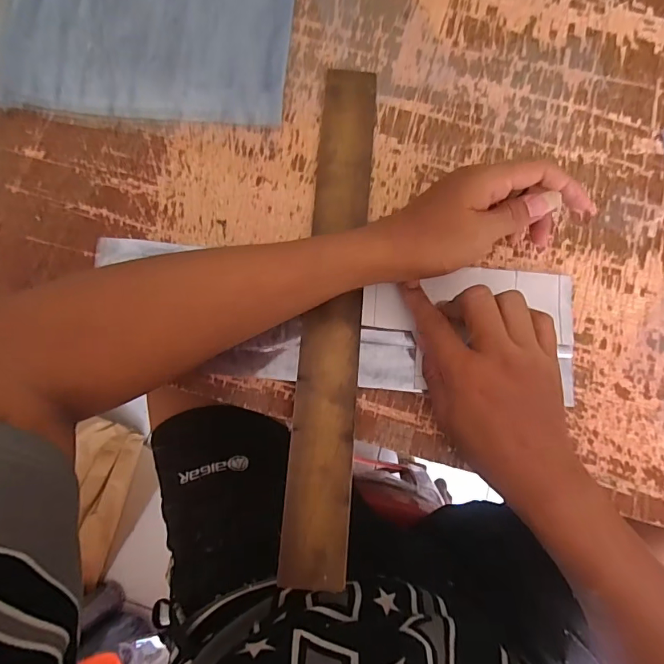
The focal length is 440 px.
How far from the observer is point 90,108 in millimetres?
398

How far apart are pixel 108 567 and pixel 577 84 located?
4.393 feet

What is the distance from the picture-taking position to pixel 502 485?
0.302 m

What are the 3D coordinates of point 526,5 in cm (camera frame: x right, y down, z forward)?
(19.4, -32.6, 44.1)

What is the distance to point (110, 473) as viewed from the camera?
3.726 ft

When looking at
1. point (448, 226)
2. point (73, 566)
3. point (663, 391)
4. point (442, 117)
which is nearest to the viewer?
point (73, 566)

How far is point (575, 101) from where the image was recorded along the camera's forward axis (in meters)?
0.416

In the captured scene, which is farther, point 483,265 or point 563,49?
point 563,49

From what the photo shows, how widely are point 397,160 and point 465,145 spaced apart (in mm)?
64

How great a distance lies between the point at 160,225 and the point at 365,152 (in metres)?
0.193

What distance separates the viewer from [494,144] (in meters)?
0.402

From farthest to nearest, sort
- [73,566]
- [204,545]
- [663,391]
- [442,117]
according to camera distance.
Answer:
1. [204,545]
2. [442,117]
3. [663,391]
4. [73,566]

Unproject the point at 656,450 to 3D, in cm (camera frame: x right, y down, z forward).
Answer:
(25.4, 9.3, 34.6)

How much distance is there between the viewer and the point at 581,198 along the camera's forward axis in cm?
32.8

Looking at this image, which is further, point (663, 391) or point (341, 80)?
point (341, 80)

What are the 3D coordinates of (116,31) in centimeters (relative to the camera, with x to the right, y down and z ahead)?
(-20.0, -27.9, 41.0)

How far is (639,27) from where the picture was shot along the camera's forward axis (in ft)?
1.440

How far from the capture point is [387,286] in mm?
366

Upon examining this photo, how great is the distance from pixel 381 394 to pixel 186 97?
12.53 inches

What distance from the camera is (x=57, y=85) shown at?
39.4 centimetres

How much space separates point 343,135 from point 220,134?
0.363ft

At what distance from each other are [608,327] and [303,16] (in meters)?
0.400

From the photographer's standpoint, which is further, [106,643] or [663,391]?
[106,643]
